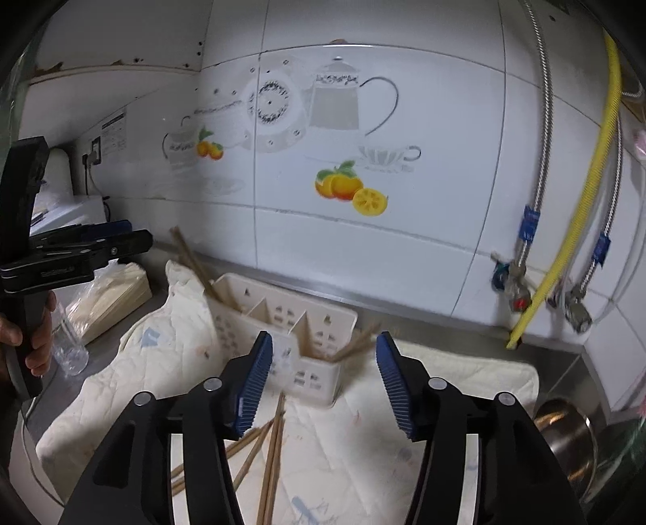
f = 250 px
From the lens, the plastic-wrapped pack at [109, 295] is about 40.1 cm away.
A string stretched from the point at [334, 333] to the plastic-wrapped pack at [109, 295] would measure 49.7 cm.
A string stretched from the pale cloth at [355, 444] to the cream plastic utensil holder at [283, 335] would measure 18.1 cm.
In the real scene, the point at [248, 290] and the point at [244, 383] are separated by 27.5 cm, point to point.
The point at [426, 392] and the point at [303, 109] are 33.3 cm apart.
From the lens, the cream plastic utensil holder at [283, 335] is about 25.9 cm away.
